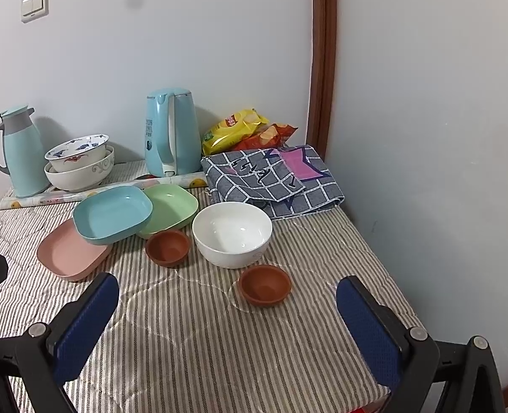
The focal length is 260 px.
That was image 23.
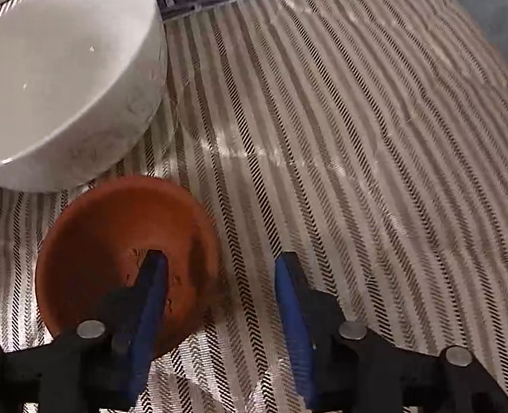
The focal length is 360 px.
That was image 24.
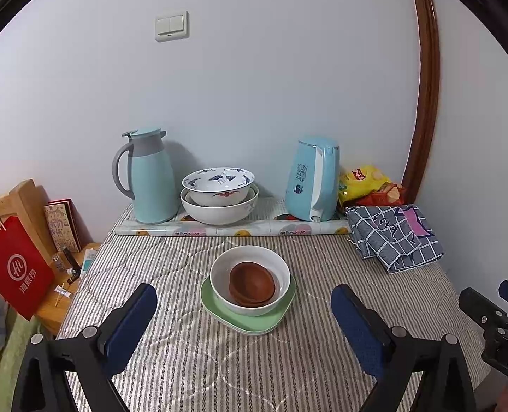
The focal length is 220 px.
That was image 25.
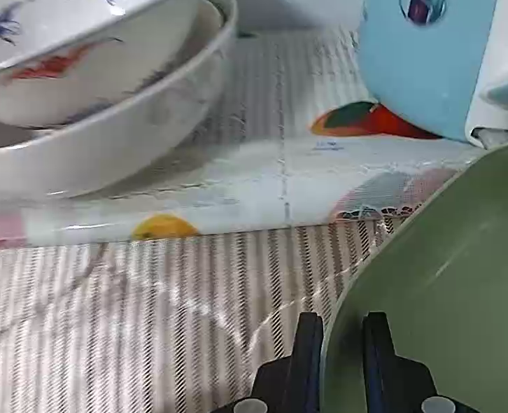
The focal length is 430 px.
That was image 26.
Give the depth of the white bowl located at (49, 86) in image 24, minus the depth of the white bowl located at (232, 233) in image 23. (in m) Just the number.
-0.269
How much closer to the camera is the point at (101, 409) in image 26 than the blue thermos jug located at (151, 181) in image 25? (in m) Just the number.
0.300
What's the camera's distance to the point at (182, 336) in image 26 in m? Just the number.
0.200
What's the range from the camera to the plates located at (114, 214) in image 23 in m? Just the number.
0.435
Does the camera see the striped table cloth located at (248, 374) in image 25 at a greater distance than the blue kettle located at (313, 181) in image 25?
No
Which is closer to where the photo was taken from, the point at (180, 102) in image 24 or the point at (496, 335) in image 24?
point at (496, 335) in image 24
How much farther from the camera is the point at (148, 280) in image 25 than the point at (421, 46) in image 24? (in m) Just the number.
0.199
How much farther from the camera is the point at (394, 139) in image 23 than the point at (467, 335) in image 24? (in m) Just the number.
0.373
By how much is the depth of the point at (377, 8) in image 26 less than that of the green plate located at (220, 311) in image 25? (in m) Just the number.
0.082
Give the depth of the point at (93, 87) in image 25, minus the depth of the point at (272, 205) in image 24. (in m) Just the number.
0.295
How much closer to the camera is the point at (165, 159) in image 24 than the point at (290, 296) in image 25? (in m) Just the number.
0.160
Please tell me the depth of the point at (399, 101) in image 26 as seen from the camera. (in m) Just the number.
0.247
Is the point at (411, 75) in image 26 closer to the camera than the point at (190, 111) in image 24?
No
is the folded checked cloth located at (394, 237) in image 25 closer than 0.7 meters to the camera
Yes
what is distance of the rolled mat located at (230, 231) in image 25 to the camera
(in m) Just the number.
0.495
